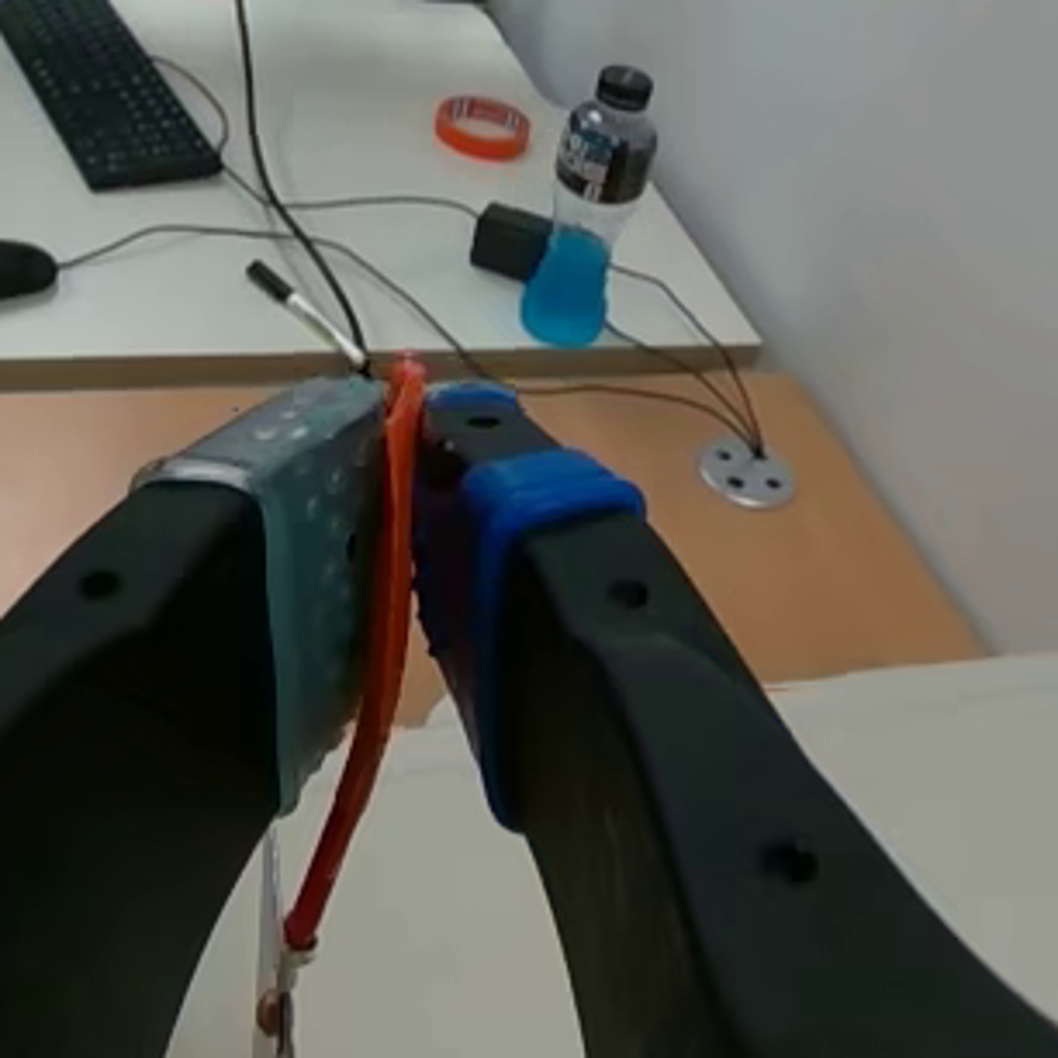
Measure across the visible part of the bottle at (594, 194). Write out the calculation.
Real span ≈ 22.5 cm
Edges: (549, 344), (633, 70)
Apparent span = √((633 - 549)² + (344 - 70)²) = 287 px
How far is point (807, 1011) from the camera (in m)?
0.056
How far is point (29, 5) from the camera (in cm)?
128.5
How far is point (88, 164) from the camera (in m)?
1.099
